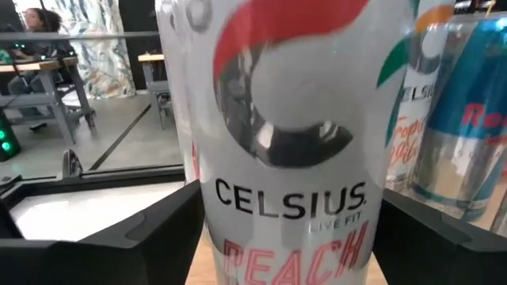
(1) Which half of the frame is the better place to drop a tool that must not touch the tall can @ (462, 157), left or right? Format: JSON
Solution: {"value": "left"}
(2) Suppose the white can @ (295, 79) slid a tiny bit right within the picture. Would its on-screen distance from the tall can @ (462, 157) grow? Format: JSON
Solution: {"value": "no"}
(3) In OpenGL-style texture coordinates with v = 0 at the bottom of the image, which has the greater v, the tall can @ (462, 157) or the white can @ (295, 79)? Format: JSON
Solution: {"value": "the white can"}
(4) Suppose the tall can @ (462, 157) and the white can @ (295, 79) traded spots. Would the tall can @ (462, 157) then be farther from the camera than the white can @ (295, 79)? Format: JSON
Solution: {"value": "no"}
